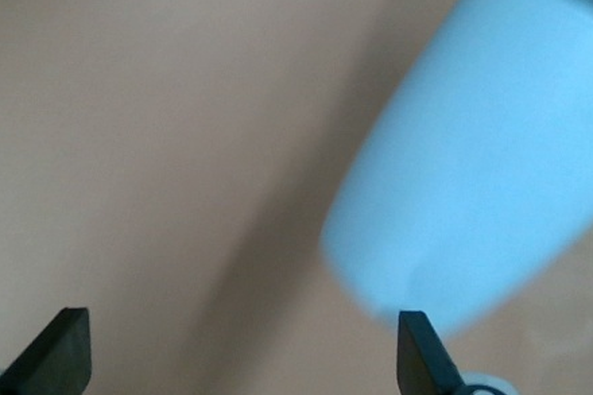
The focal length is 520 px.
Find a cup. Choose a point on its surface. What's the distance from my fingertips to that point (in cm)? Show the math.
Where the fingertips would meet: at (246, 319), depth ≈ 16.4 cm
Cup: at (504, 157), depth ≈ 18.5 cm
Forward = object depth - fingertip depth = 18.5 - 16.4 = 2.1 cm
Right of the fingertips ≈ 9.0 cm
Down from the fingertips ≈ -5.0 cm
Total distance = √(forward² + right² + down²) = √(2.1² + 9.0² + (-5.0)²) = 10.5 cm
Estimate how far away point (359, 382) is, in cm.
53.0
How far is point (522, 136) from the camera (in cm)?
18.3
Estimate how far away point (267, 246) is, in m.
0.533
